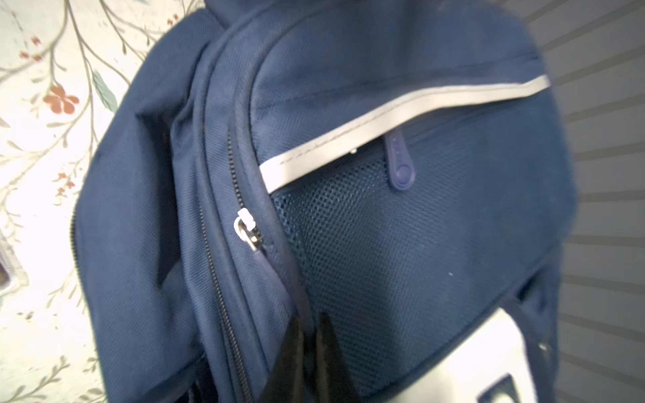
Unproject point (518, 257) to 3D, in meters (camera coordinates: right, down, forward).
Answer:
(0.126, 0.035, 0.137)

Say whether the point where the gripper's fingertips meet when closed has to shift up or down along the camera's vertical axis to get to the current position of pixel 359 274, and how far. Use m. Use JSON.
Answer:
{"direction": "up", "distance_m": 0.019}

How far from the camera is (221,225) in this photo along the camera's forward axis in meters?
0.093

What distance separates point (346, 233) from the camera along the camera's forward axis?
9.7 centimetres

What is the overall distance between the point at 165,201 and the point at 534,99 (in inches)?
9.47

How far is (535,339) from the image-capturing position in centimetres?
12.6

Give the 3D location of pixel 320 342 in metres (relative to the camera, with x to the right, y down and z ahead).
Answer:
(0.003, 0.046, 0.076)

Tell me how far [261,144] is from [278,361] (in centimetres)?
6.6

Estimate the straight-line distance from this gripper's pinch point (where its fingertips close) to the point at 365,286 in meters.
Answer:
0.028

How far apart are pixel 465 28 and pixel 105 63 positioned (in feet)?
0.752

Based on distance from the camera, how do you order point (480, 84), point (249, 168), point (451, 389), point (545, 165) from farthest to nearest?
1. point (545, 165)
2. point (480, 84)
3. point (451, 389)
4. point (249, 168)

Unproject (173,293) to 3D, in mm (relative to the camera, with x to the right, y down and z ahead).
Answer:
(-62, 41, 102)

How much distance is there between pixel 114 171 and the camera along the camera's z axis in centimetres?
10.4

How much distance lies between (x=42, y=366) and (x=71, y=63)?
0.165 m

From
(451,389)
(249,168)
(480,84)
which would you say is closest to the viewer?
(249,168)

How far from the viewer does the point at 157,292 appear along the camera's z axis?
0.326 ft

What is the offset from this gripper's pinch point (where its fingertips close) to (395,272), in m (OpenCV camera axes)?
(0.040, -0.017, 0.010)

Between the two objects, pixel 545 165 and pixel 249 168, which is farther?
pixel 545 165

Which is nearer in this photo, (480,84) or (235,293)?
(235,293)

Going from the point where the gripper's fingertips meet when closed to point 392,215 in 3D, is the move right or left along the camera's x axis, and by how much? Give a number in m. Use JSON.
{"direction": "right", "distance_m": 0.039}

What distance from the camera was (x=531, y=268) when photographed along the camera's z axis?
0.140 m

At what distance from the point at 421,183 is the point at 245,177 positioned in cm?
8.5

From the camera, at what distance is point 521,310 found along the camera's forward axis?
5.08 inches

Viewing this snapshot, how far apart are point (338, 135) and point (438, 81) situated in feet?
0.234

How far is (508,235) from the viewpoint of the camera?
0.137 m

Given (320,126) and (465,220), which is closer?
(320,126)

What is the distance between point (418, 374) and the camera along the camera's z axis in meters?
0.103
